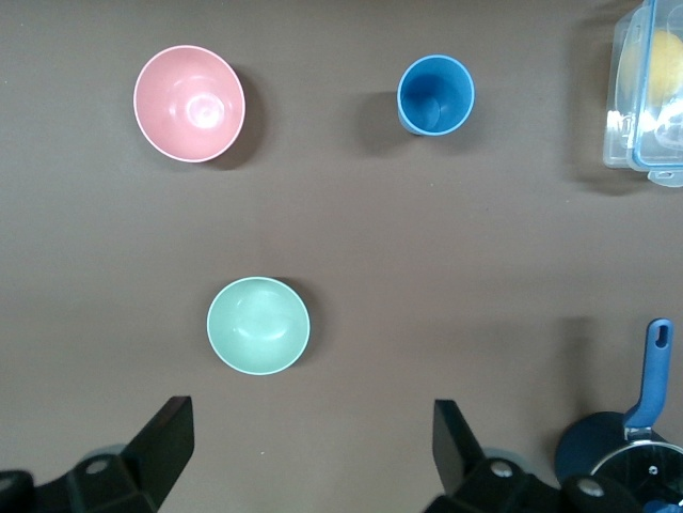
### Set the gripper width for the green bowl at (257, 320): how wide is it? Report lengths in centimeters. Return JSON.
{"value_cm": 13.6}

